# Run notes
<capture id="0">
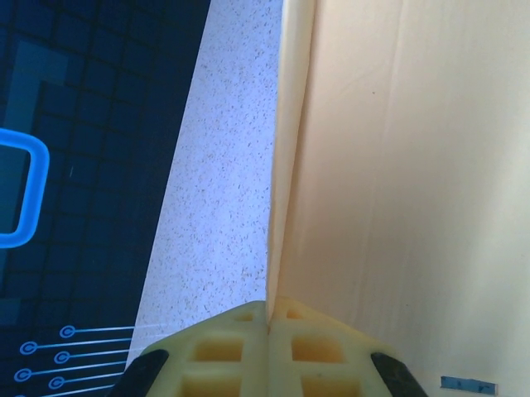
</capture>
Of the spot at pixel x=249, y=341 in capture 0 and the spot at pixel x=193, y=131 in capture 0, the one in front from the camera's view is the spot at pixel x=249, y=341 in capture 0.
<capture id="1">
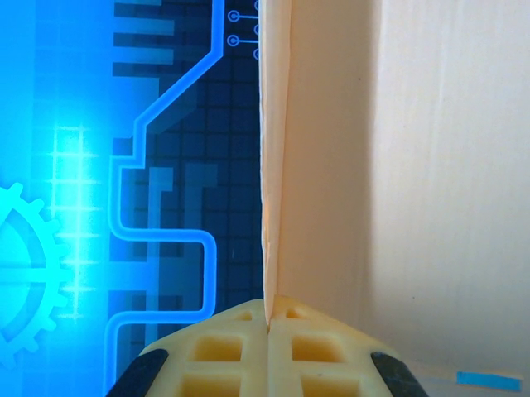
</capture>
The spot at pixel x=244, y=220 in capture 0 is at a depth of 29cm.
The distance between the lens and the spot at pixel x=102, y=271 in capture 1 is 45cm.
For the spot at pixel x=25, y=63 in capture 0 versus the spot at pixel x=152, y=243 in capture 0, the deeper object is the spot at pixel x=152, y=243 in capture 0.
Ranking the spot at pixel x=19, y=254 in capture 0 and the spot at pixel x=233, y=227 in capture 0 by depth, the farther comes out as the spot at pixel x=19, y=254 in capture 0.
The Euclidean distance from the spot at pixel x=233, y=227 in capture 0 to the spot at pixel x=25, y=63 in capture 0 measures 29cm.
